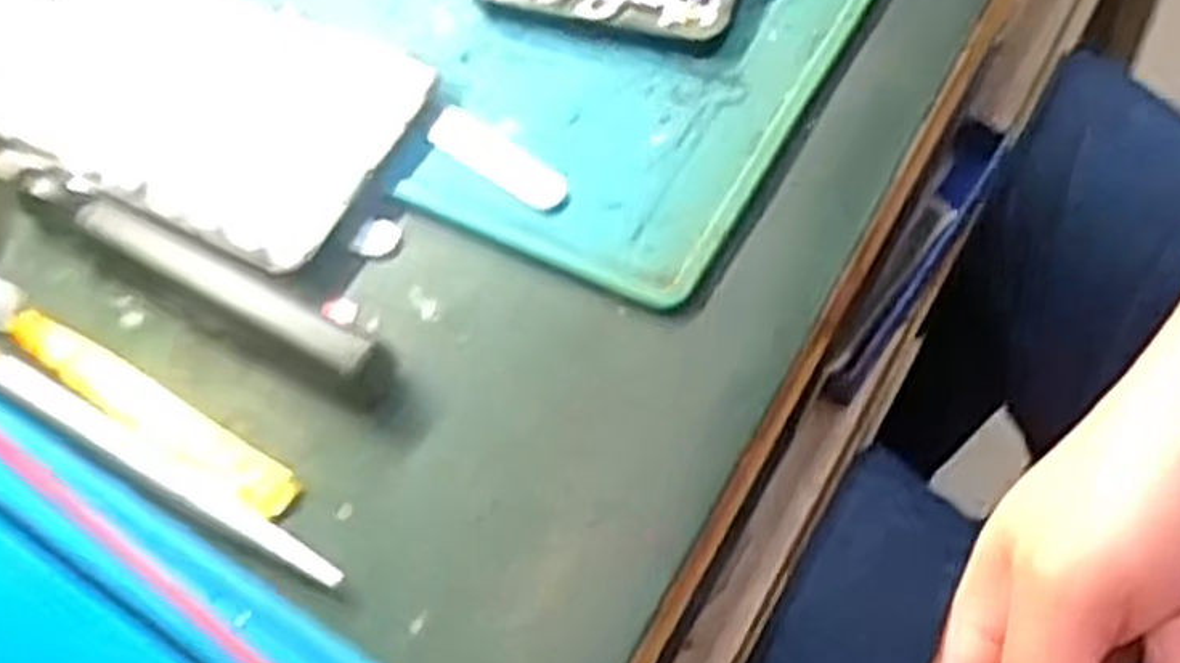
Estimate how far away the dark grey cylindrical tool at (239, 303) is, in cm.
30.5
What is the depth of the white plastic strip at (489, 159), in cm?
31.9
